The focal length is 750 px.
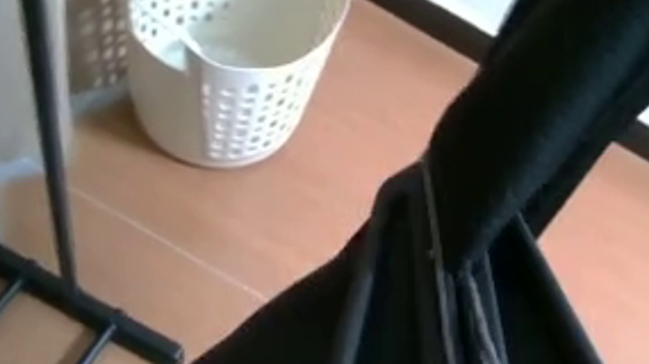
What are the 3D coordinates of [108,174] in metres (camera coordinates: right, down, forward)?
(-0.407, -0.013, 1.447)

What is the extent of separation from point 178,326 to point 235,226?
231 mm

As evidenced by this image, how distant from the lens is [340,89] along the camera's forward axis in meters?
1.695

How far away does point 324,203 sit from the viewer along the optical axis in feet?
4.936

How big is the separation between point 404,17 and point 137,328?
3.379 ft

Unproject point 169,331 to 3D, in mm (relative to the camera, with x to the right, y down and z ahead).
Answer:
(-264, 259, 1288)

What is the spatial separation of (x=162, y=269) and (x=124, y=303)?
3.65 inches

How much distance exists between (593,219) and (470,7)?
574 mm

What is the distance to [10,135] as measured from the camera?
1.313 metres

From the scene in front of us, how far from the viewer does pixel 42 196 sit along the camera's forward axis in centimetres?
140.4

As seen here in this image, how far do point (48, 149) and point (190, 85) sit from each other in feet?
1.263

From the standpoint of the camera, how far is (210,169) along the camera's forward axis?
4.919ft

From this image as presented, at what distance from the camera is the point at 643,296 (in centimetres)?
155.3

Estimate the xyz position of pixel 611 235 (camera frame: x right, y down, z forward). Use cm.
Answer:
(65.2, 12.2, 162.9)

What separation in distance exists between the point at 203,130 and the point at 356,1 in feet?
2.291

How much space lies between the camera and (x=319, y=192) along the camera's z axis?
4.977 feet

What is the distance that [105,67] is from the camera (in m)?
1.467

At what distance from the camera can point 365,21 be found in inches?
72.63
